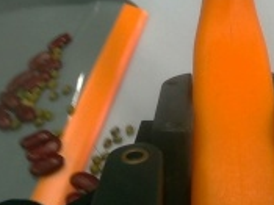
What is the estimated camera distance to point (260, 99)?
0.086 m

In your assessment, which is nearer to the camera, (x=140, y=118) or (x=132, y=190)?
(x=132, y=190)

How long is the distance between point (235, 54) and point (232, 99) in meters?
0.016

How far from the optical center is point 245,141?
0.080 meters

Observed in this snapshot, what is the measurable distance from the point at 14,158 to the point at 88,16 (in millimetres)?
103

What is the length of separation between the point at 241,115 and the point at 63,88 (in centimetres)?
14.3

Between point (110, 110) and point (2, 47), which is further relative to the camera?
point (2, 47)

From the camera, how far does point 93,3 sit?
0.792ft

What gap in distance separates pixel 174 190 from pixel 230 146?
0.055ft

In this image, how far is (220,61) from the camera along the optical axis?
95 millimetres

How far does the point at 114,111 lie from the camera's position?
0.196 meters

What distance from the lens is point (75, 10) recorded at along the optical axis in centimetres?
24.0

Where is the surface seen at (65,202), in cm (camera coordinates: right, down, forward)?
(-3.4, 4.8, 17.5)

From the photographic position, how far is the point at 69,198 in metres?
0.176

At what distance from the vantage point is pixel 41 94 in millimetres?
209

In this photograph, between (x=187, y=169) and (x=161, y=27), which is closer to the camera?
(x=187, y=169)

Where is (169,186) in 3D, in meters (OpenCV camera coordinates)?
(0.008, 0.020, 0.081)
